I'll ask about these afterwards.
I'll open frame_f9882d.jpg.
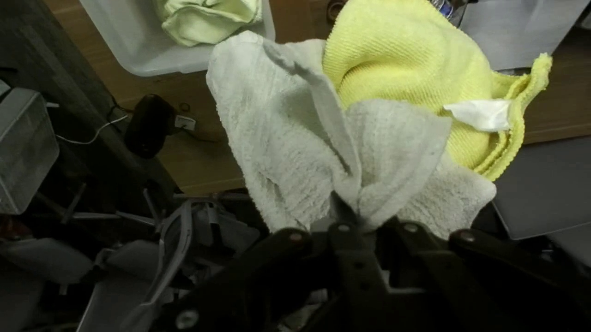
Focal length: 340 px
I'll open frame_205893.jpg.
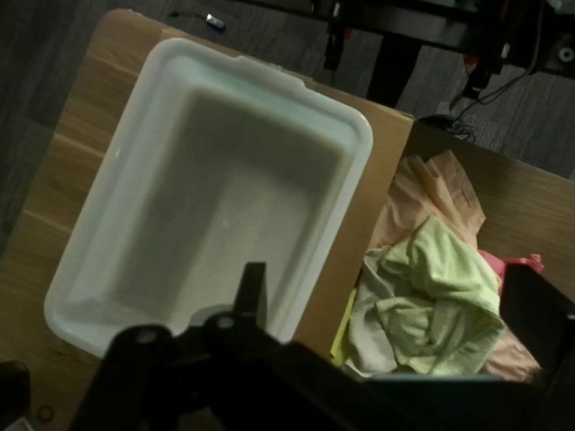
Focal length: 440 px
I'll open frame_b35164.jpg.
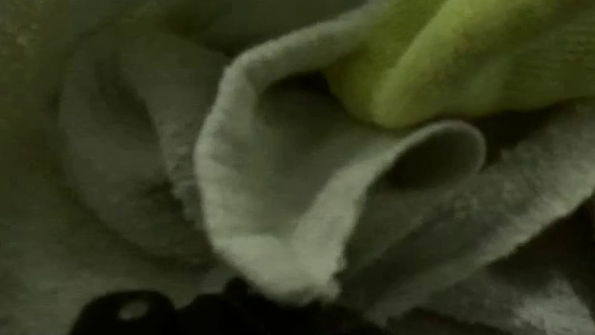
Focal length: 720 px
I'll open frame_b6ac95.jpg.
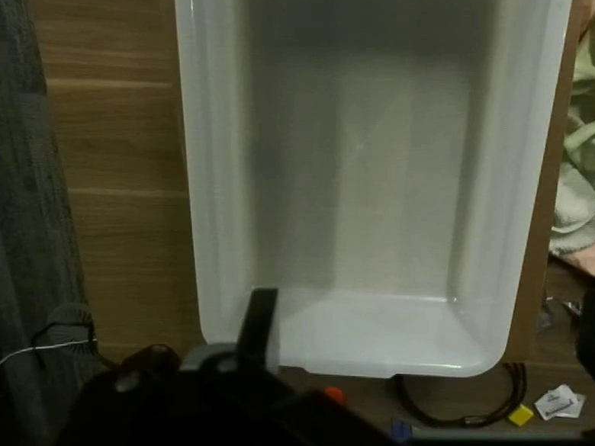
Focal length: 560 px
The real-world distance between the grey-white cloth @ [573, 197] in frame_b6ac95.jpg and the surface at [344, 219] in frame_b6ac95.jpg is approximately 0.38 m.
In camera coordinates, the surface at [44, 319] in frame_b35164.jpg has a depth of 0.16 m.
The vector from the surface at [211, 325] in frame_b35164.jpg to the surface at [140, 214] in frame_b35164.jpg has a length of 0.04 m.
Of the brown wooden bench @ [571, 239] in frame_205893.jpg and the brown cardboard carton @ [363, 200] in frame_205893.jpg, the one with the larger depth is the brown wooden bench.
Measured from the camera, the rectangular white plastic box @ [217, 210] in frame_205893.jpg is 0.58 m away.
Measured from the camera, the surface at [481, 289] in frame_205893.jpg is 0.68 m away.
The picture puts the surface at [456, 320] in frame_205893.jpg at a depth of 0.71 m.
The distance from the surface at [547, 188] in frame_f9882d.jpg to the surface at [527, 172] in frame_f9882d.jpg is 0.09 m.
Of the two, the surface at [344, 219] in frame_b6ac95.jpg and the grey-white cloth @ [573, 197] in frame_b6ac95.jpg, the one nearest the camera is the surface at [344, 219] in frame_b6ac95.jpg.
